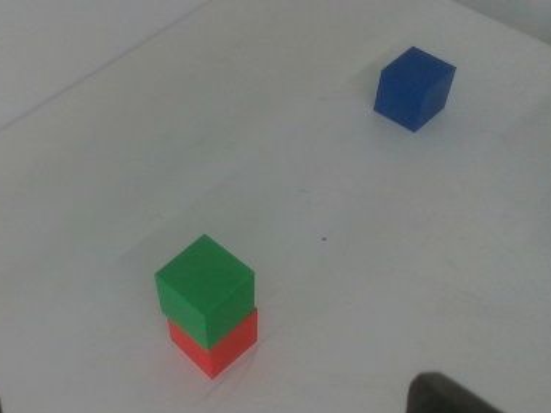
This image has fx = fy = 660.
Quick check: the small deep-blue cube located at (416, 79) wider than 1 in?
[1] No
[2] Yes
Answer: 2
how wide the green cube located at (207, 278) is?
[1] 4.5 in
[2] 2.7 in
Answer: 2
How far is the small deep-blue cube located at (416, 79) from me, looking through this camera?
[1] 25.2 in
[2] 7.7 in
[3] 4.3 in
[4] 13.9 in
Answer: 1
